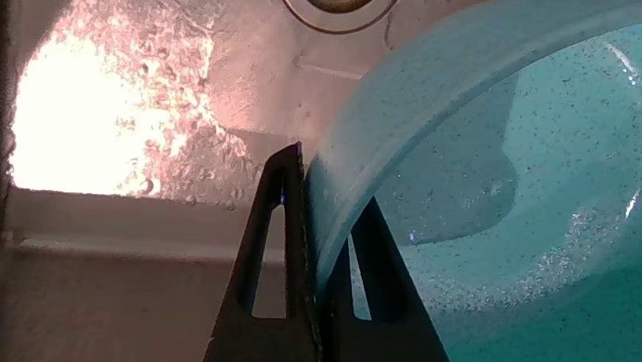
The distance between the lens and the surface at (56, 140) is 14.4 in.
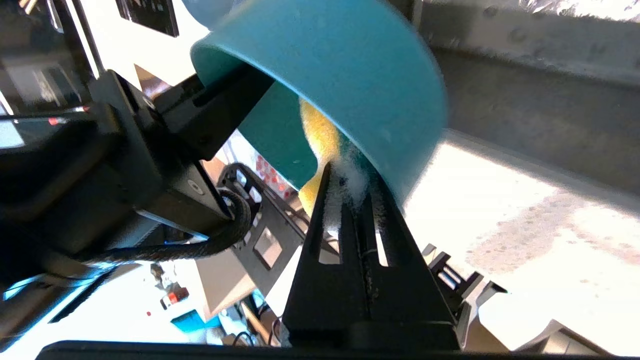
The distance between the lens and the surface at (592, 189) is 7.4 in.
